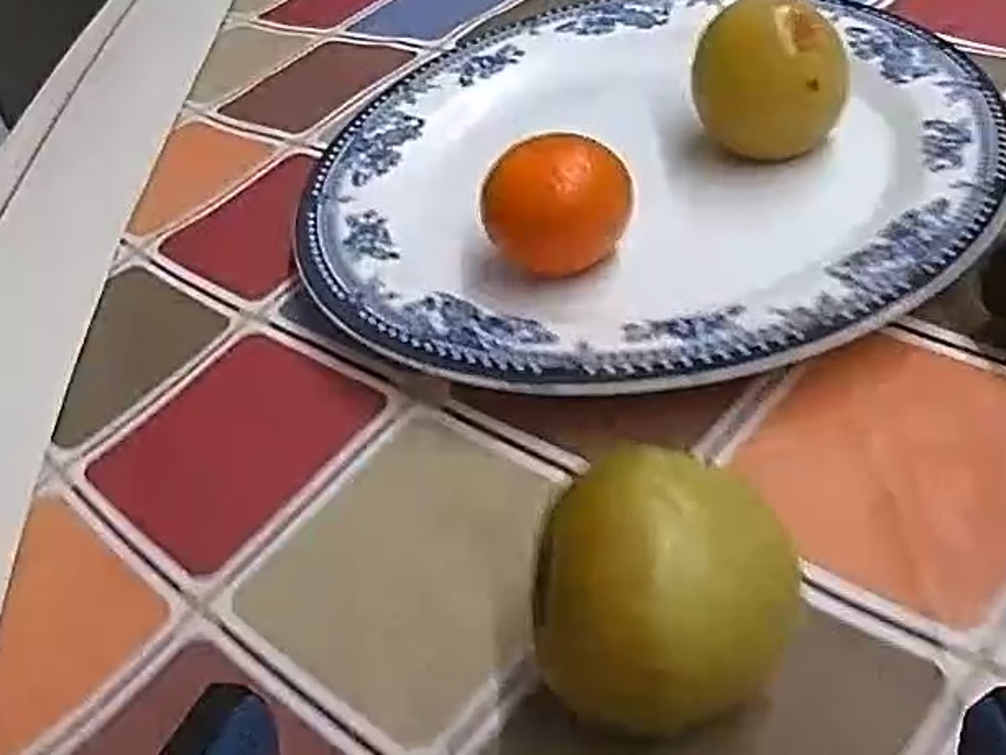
Question: Check whether the width of the green fruit at (671, 576) is under 0.9 inches. Write 1 for yes and 0 for no.
Answer: 0

Question: Is the blue-and-white plate at (743, 265) nearer the camera than the green fruit at (671, 576), or is it the reverse?
Answer: the green fruit

Question: Any idea how far the blue-and-white plate at (743, 265) is from the green fruit at (671, 576)?
Answer: 5.2 inches

